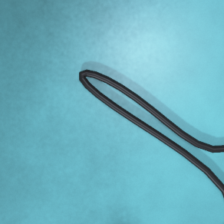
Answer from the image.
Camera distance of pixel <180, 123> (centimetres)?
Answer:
40.8 cm
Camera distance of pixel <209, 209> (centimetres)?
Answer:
41.6 cm
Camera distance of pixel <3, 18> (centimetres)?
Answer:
39.3 cm
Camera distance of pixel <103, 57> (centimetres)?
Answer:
40.0 cm
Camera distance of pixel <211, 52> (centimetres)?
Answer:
40.4 cm
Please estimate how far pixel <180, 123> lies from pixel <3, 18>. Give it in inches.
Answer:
7.1 in
